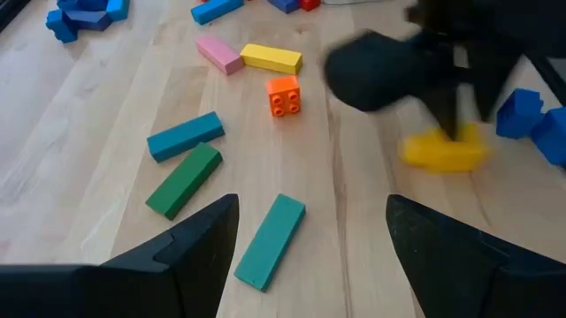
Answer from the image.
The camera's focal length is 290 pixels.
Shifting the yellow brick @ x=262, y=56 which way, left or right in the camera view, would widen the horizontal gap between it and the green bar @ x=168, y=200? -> right
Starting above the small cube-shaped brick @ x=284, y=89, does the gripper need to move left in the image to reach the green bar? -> yes
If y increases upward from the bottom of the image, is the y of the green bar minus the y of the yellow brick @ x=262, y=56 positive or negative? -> negative
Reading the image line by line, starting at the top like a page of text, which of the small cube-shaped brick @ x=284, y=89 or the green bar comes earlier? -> the small cube-shaped brick
